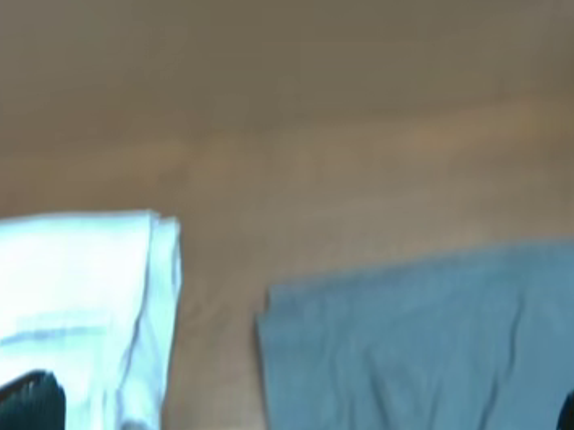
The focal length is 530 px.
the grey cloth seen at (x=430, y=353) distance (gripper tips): 421 mm
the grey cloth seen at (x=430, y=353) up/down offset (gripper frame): 260 mm down
